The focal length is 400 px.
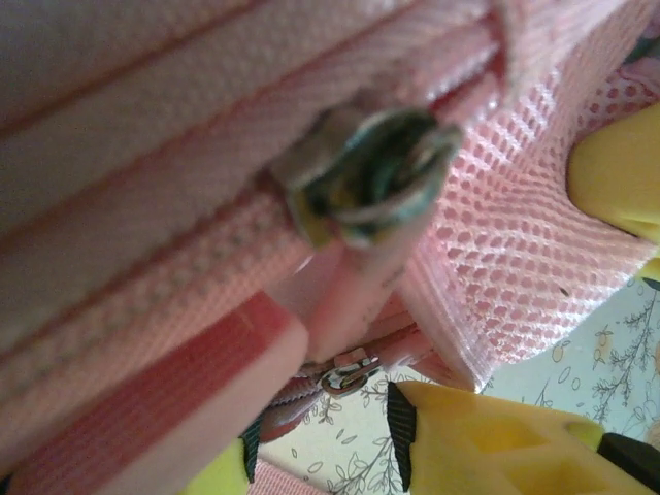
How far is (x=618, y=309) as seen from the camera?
22.0 cm

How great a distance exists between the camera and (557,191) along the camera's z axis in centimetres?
8.1

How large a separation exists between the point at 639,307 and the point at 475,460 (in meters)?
0.23

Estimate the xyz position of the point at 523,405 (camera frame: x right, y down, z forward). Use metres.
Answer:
(0.035, 0.029, 0.073)

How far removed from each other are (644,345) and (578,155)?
212 millimetres

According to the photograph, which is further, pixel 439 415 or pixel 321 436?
pixel 321 436

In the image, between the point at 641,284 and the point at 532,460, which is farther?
the point at 641,284

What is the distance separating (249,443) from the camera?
83 millimetres

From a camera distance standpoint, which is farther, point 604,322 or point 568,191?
point 604,322

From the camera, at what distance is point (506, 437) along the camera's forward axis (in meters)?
0.07

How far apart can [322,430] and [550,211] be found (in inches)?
3.78

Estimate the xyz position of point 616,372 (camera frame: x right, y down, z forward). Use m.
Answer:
(0.154, 0.068, 0.217)

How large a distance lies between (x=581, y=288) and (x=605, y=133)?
31 millimetres

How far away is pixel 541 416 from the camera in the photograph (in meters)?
0.07

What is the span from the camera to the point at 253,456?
0.283 ft

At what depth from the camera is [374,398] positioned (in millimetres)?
140

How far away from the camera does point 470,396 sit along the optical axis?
0.256 feet

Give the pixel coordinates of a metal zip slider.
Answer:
(371, 175)
